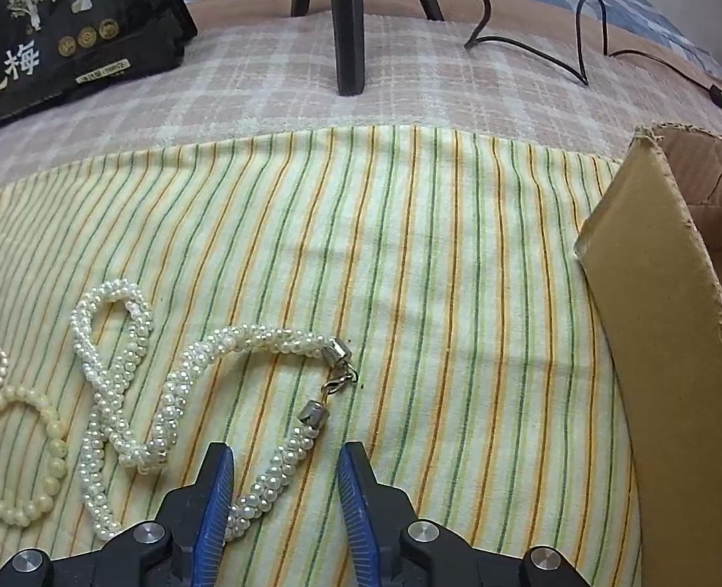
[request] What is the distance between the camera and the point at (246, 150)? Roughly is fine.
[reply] 0.18 m
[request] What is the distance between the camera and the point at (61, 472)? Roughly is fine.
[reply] 0.11 m
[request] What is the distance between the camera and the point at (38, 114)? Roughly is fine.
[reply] 0.24 m
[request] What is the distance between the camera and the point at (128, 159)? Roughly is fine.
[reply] 0.18 m
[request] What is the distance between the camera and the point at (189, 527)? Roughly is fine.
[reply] 0.07 m
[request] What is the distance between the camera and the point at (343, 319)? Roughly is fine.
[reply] 0.14 m
